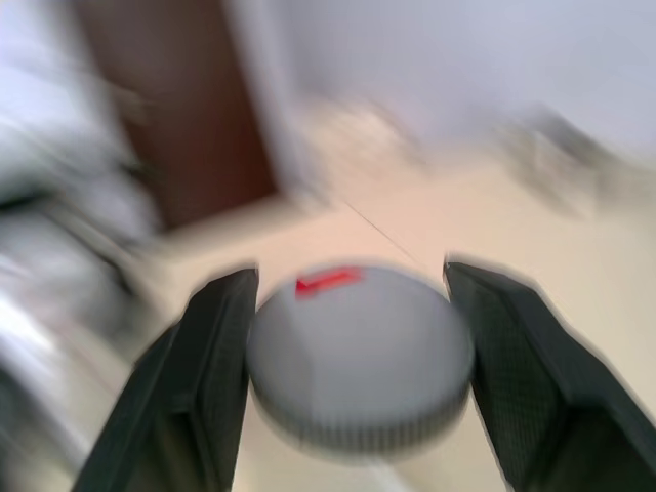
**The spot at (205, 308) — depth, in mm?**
It's about 73 millimeters away.

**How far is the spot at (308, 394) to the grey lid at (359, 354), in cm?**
About 1.3 centimeters, straight-line.

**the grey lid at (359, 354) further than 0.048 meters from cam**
Yep.

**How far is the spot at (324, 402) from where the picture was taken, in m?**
About 0.070 meters.

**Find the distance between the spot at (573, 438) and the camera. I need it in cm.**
About 6.2 centimeters from the camera.

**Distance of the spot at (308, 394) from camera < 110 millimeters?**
Yep.

